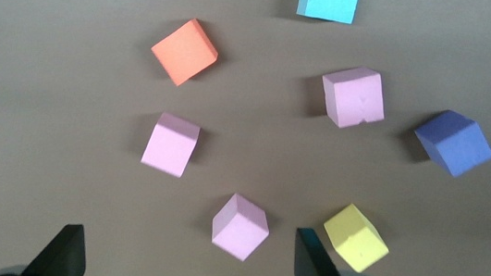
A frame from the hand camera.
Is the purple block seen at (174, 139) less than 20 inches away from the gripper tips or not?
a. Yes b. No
a
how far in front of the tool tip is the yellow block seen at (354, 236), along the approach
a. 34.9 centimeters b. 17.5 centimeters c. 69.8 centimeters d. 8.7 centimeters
a
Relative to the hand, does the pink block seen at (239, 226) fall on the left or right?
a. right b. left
a
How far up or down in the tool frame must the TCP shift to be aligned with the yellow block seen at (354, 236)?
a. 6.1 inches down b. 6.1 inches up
a
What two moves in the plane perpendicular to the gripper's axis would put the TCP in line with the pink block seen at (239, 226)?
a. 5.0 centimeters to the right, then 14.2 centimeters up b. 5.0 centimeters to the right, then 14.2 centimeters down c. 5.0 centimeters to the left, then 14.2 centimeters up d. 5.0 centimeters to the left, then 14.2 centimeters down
b
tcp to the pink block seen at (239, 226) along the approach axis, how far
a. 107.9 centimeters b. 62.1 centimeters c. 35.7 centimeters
c
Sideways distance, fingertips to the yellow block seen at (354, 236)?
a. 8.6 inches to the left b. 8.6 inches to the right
b
